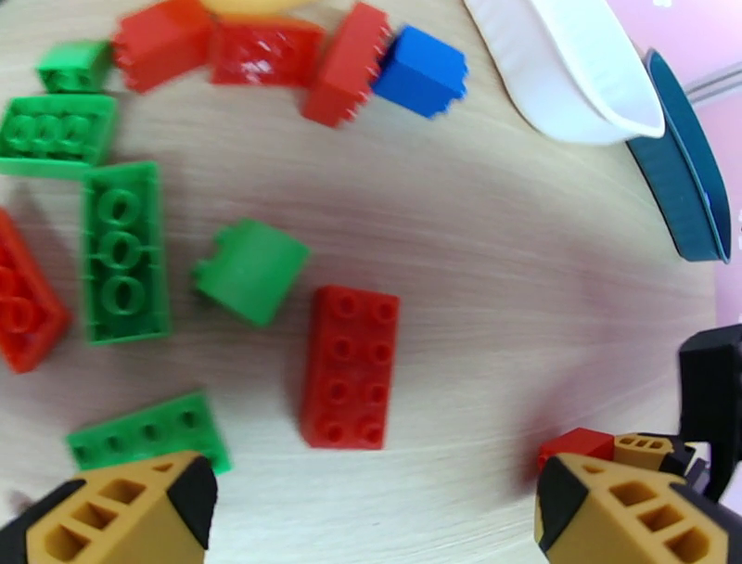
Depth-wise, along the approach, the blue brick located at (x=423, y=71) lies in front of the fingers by 13.4 cm.
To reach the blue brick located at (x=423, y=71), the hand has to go right.
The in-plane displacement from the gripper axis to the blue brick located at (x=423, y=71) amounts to 2.2 cm right and 10.2 cm up.
